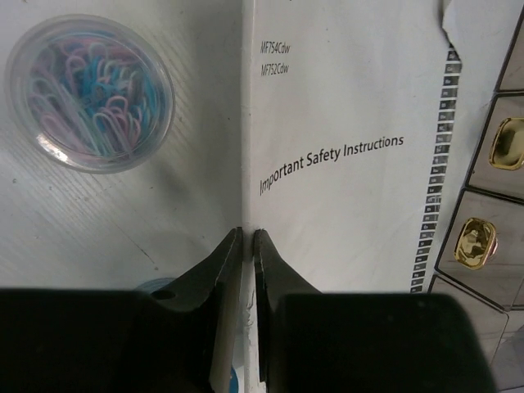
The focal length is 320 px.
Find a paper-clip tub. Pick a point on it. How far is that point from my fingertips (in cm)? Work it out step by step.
Where the fingertips would meet: at (248, 237), depth ≈ 14.9 cm
Paper-clip tub: at (88, 92), depth ≈ 12.6 cm
Forward = object depth − fingertip depth = 12.6 − 14.9 = -2.3 cm
Right of the fingertips ≈ -6.2 cm
Down from the fingertips ≈ -6.0 cm
Straight-line distance = √(forward² + right² + down²) = √((-2.3)² + (-6.2)² + (-6.0)²) = 8.9 cm
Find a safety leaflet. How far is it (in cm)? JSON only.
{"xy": [344, 123], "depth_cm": 21.7}
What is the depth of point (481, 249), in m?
0.243
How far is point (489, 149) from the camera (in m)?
0.253
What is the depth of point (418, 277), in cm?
28.3
